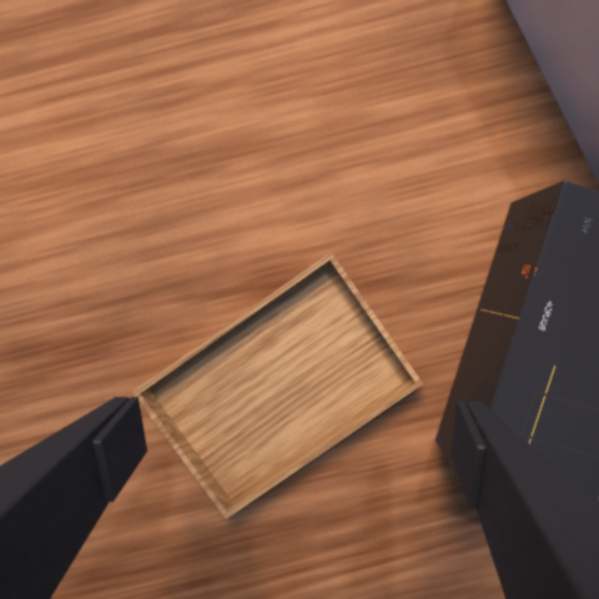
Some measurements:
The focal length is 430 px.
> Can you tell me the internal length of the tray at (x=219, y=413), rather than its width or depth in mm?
88
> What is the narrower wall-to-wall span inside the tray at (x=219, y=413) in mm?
57
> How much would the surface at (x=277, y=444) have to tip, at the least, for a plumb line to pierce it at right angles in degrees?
0
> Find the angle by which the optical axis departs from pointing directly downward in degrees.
6
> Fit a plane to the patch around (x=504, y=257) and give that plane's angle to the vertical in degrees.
0
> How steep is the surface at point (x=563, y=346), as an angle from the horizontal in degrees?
0
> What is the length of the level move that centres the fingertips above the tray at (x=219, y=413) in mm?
13
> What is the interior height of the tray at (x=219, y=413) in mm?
8
